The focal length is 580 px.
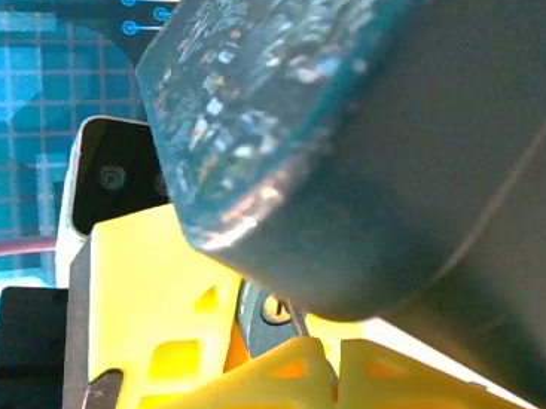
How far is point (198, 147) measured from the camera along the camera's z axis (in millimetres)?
72

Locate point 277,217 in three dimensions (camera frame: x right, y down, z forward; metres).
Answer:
(0.000, 0.001, 0.054)

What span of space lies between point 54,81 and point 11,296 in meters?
0.605

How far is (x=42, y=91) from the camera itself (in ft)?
2.345

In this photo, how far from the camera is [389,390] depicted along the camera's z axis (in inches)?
2.93

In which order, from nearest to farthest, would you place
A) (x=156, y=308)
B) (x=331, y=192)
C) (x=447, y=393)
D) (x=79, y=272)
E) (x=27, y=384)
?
(x=331, y=192), (x=447, y=393), (x=156, y=308), (x=79, y=272), (x=27, y=384)

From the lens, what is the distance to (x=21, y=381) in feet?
0.528

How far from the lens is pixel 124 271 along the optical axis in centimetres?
11.9

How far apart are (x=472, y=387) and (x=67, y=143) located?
0.711 metres

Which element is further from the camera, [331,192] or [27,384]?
[27,384]

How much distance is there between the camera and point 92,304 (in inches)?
4.62

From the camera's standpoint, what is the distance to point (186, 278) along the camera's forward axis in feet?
0.367

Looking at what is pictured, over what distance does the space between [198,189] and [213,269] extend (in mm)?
47

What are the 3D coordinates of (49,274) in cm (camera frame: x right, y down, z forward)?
(-26.2, 8.1, 72.4)

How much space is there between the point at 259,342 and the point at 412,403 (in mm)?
48

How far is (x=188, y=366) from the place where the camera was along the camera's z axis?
0.118 m

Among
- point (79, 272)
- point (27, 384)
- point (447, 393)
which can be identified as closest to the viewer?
point (447, 393)

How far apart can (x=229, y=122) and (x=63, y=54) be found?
2.359 ft

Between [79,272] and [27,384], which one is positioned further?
[27,384]

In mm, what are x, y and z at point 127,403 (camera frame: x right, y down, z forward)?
(-27, 37, 115)

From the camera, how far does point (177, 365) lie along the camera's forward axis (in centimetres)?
11.7

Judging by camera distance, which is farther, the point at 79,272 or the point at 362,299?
the point at 79,272

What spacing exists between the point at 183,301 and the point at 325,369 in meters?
0.037
